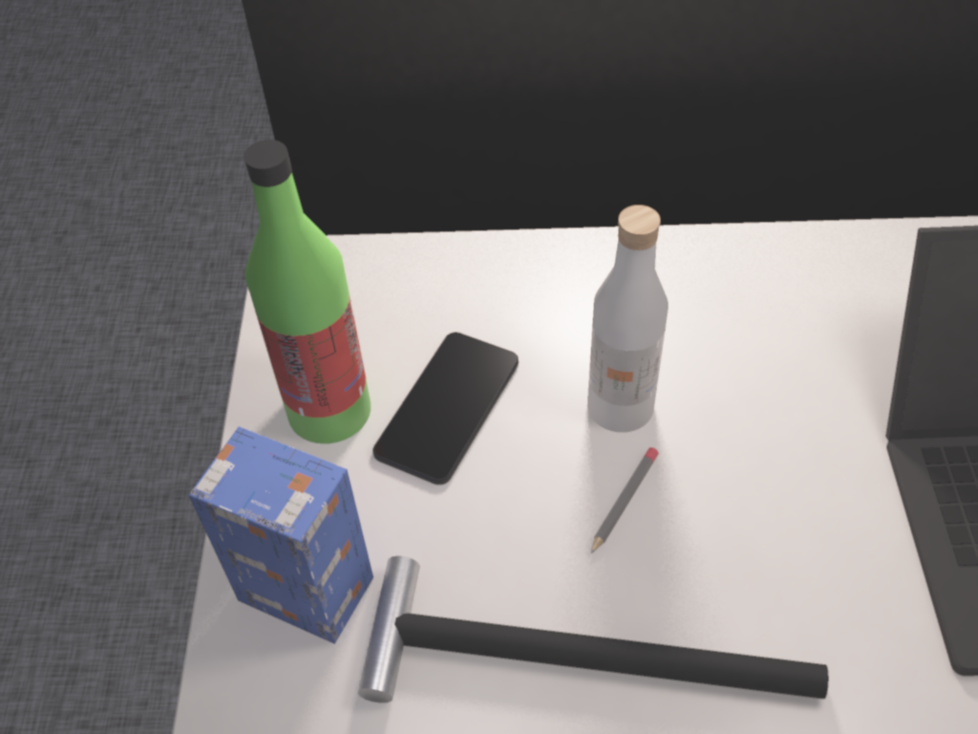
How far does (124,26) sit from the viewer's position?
2681mm

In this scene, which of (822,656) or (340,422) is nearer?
(822,656)

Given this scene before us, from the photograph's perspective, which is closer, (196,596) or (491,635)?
(491,635)

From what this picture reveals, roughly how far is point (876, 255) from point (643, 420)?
318mm

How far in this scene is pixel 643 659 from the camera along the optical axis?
825 mm

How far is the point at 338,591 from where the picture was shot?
2.740ft

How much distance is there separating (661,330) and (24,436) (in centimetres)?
142.8

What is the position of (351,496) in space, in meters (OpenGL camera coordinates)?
(-0.098, -0.093, -0.798)

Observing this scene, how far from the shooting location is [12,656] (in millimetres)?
1691

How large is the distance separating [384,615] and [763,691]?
289mm

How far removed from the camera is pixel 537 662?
84.3 centimetres

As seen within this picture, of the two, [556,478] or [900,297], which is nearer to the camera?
[556,478]

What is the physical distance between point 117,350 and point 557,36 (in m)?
1.193

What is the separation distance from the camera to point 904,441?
950mm

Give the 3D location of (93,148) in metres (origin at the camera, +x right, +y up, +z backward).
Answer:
(-0.857, 0.472, -2.409)

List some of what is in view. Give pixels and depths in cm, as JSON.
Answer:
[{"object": "box", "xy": [286, 532], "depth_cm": 74.3}, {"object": "pencil", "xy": [625, 498], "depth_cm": 92.8}]

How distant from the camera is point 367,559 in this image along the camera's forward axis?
34.31 inches

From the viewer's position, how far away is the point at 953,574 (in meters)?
0.872
